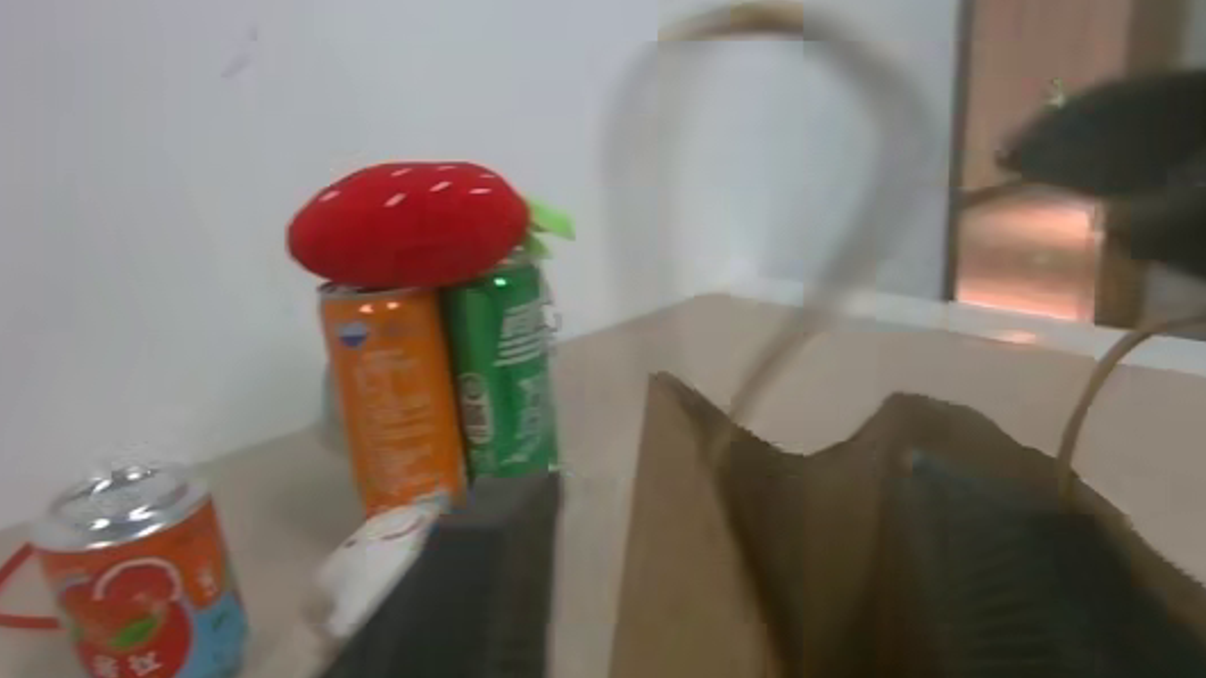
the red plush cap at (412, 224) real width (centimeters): 6
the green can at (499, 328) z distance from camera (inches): 18
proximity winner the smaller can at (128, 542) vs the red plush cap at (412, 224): smaller can
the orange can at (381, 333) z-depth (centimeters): 43
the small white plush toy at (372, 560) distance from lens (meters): 0.40
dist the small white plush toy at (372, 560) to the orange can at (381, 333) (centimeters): 11
